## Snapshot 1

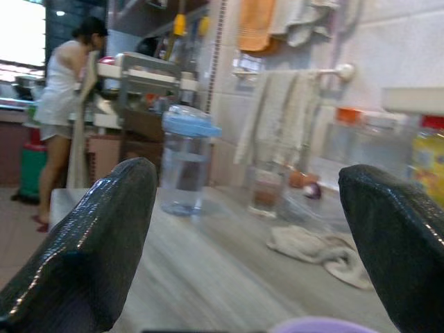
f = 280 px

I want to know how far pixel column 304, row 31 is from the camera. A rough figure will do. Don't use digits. Ninety-three centimetres.
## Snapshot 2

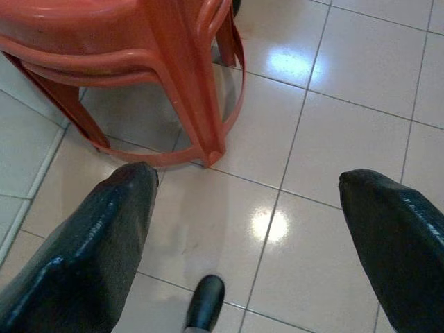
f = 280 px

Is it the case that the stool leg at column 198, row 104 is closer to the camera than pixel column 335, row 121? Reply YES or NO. YES.
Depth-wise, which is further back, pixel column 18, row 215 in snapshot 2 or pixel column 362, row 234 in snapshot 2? Pixel column 18, row 215 in snapshot 2.
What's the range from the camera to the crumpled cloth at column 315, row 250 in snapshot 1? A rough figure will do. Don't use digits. Forty-six centimetres.
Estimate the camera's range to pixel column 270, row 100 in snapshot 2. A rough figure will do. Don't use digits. Seventy-six centimetres.
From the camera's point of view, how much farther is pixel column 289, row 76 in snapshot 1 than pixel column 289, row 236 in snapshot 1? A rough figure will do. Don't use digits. Forty-eight centimetres.
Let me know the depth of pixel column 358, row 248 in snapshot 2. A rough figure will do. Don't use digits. Nine centimetres.
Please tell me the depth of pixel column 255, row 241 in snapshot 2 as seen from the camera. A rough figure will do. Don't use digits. Sixty-eight centimetres.
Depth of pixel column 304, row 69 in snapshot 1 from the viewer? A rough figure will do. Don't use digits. Ninety-seven centimetres.
